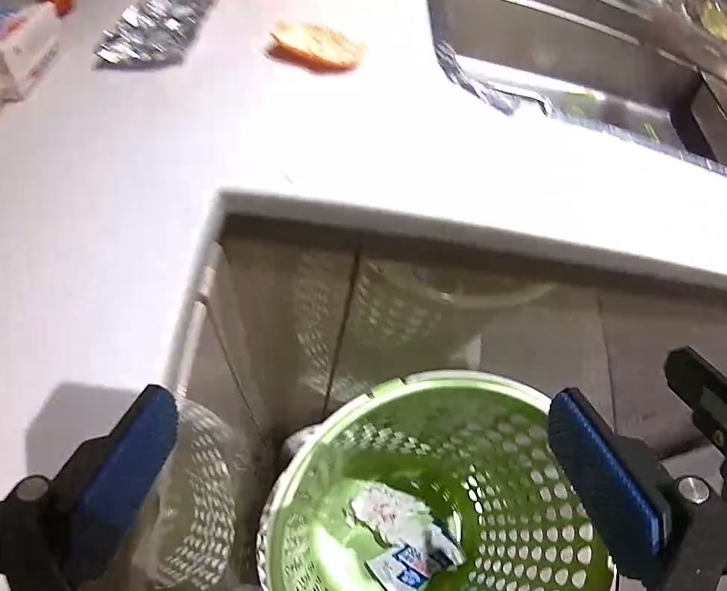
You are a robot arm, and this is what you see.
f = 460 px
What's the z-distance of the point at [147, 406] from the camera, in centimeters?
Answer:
The depth is 9.5 cm.
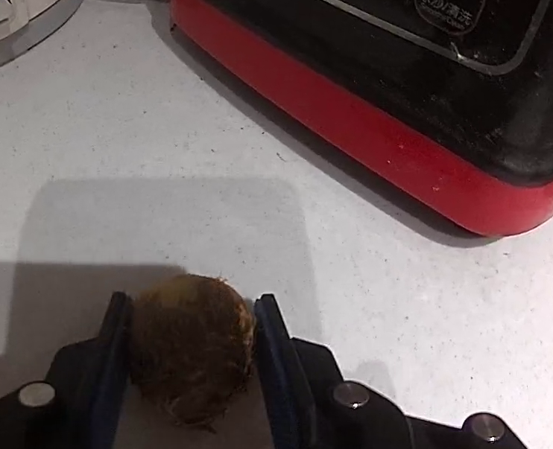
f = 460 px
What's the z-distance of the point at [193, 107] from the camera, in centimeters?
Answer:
The depth is 17.9 cm.
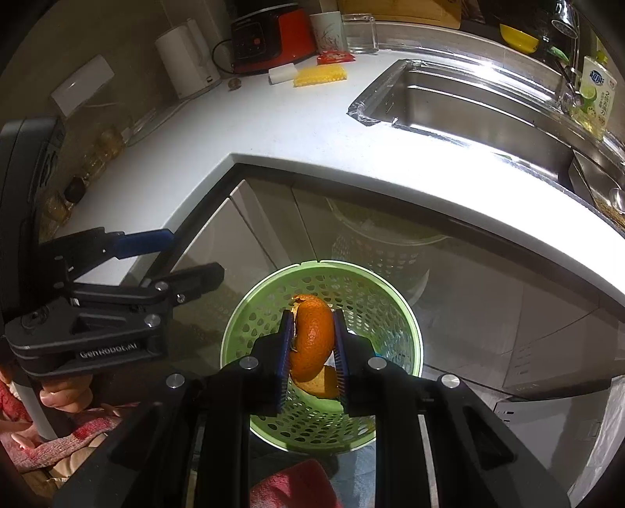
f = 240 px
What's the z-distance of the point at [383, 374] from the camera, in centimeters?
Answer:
The depth is 7.0 cm.
